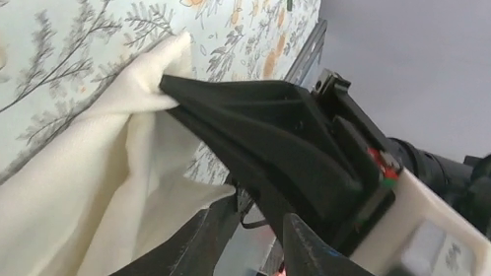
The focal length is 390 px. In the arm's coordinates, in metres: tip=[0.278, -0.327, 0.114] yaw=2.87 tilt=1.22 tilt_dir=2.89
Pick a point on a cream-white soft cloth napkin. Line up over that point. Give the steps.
Cream-white soft cloth napkin: pixel (105, 193)
Where the gripper would land: (248, 219)
Error right in the image ≈ 0.009 m (measured parallel to the ground, though from here the point appears left of the landing spot)
Error up in the image ≈ -0.032 m (measured parallel to the ground, though from here the point appears above the landing spot)
Image right, in the arm's axes = (cos(yaw), sin(yaw)) = (cos(2.87), sin(2.87)) = (-0.963, 0.268)
Image up, in the arm's axes = (-sin(yaw), cos(yaw)) = (-0.268, -0.963)
Move = error right × image right + error up × image up = 0.009 × (-0.963, 0.268) + (-0.032) × (-0.268, -0.963) = (0.000, 0.033) m
Goal = tip + move = (0.278, -0.327) + (0.000, 0.033) = (0.278, -0.294) m
Distance to move = √(0.000² + 0.033²) = 0.033 m
Lined up before moving (within 0.02 m)? 0.033 ≥ 0.02, so no
